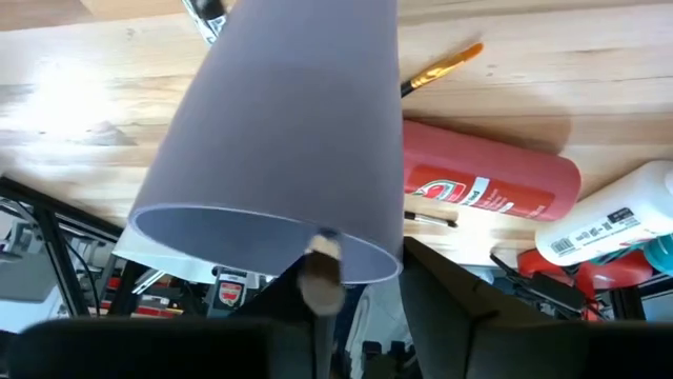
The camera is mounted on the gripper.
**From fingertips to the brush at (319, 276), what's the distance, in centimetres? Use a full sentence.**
The Euclidean distance from the gripper fingertips to the brush at (319, 276) is 3.7 centimetres.

